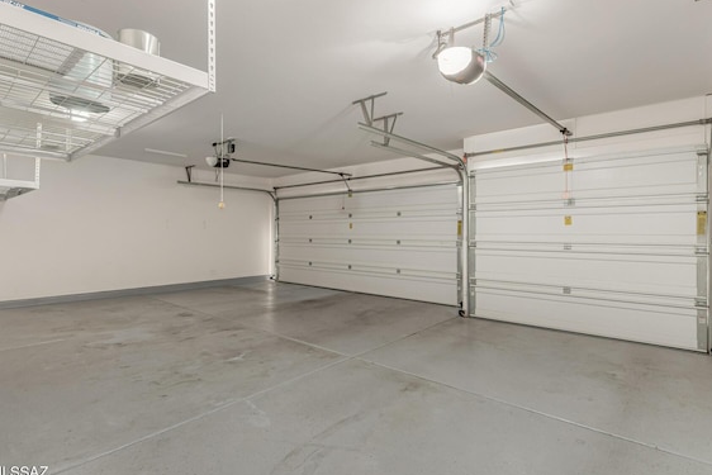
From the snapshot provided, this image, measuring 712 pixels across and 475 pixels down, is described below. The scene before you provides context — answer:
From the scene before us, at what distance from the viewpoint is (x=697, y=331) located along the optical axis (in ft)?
11.7

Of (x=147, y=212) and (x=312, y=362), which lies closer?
(x=312, y=362)

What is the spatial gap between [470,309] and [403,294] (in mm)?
1491

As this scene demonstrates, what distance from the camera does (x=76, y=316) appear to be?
4669 mm

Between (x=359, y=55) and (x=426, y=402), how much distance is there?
2.55 meters

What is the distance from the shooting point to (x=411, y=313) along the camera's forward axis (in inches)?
202

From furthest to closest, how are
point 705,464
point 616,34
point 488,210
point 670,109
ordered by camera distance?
point 488,210
point 670,109
point 616,34
point 705,464

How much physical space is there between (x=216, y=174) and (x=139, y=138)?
2.65 metres

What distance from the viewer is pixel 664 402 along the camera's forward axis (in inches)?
98.8

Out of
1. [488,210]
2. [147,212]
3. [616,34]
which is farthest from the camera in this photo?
[147,212]

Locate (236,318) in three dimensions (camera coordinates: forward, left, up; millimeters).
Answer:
(4705, 1644, -1100)

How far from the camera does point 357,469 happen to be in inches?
68.3

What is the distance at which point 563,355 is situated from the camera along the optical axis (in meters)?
3.42

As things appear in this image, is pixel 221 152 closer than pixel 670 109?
No

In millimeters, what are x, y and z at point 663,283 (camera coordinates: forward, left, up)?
(3722, -3180, -466)

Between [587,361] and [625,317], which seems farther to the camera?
[625,317]

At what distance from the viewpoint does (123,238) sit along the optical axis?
245 inches

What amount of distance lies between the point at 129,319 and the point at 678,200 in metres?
6.52

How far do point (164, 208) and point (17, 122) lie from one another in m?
4.89

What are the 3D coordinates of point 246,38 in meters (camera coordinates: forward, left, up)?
(2.33, 0.77, 1.39)

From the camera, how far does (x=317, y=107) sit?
3.67 m

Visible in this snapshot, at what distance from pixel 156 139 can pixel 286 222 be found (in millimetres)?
3755

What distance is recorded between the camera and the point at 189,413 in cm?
221
